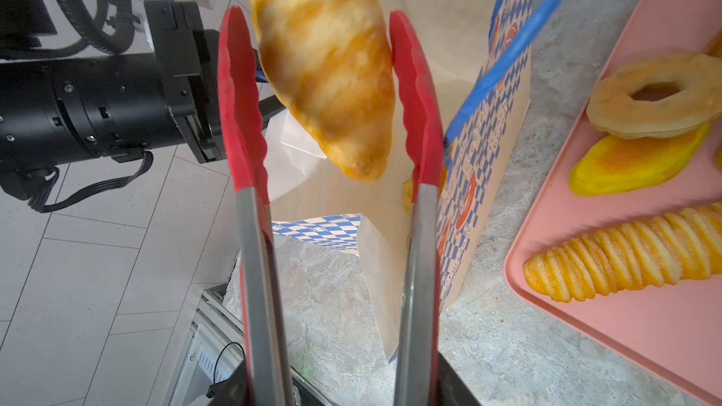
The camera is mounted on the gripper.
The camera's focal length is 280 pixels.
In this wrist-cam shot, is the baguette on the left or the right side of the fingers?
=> That's right.
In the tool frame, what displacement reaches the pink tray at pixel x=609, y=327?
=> It's 27.8 cm right, 15.6 cm down and 15.2 cm forward.
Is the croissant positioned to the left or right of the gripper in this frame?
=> Easy: left.
